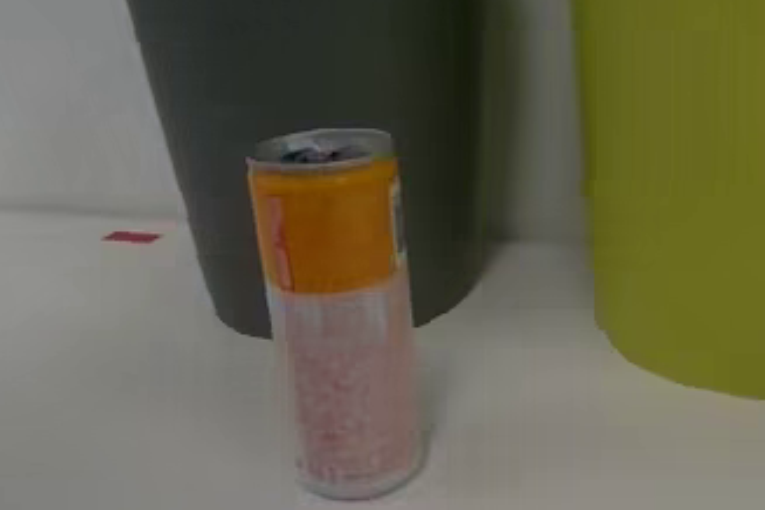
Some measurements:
(1) is the can located at (328, 228) narrow enough for a gripper opening of 93 mm? Return a boolean.
Solution: true
(2) camera fixed. does the gray bin located at (235, 10) move left or right to get centred horizontally?
Solution: right
(3) Take the can located at (328, 228) as the reference point: in the frame, is the gray bin located at (235, 10) up or down from it?
Solution: up
